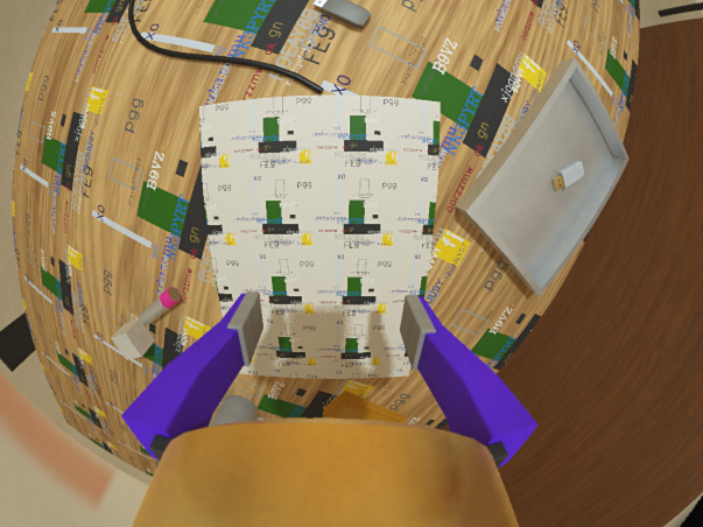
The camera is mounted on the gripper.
[request] Okay so which is closer to the fingers, the sheet of paper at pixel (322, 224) or the battery?
[reply] sheet of paper
[request] Along the approach axis only, how far from the fingertips to the plug at pixel (569, 175)? Answer in cm. Number only.
[reply] 10.3
[request] How far is the plug at pixel (343, 11) in front of your fingers, counting only the gripper's forward direction? Answer in cm. Number only.
[reply] 10.3
[request] Forward distance along the approach axis, fingertips to the block at pixel (359, 409)? Answer in cm. Number only.
[reply] 9.2
[request] What would it take, sideways and vertically, for the arm to point at the plug at pixel (569, 175)? Answer in cm. Number only. Count right and up as positive.
[reply] [+24.7, +8.1]
[request] What is the current distance between the fingertips and the tray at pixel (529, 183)? Answer in cm. Number only.
[reply] 23.3
